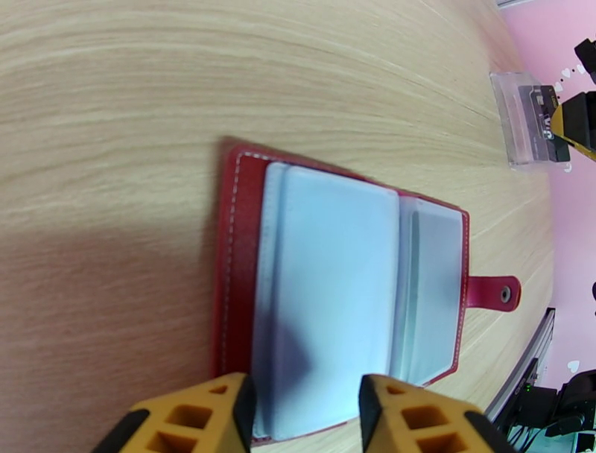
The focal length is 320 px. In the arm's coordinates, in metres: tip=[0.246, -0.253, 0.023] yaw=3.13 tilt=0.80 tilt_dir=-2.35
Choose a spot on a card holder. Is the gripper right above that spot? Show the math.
Card holder: pixel (255, 331)
Going straight down, the gripper lands at: (294, 378)
Offset right in the picture ≈ -0.012 m
Offset up in the picture ≈ 0.019 m
Picture right, in the arm's axes = (cos(yaw), sin(yaw)) = (cos(3.13), sin(3.13)) = (-1.000, 0.012)
Picture up, in the arm's axes = (-sin(yaw), cos(yaw)) = (-0.012, -1.000)
Move = offset right × picture right + offset up × picture up = -0.012 × (-1.000, 0.012) + 0.019 × (-0.012, -1.000) = (0.012, -0.019) m
Goal = tip + move = (0.246, -0.253) + (0.012, -0.019) = (0.258, -0.272) m
Length of the move = √(0.012² + (-0.019)²) = 0.022 m
Lined up (within 0.02 m)? 0.022 ≥ 0.02, so no
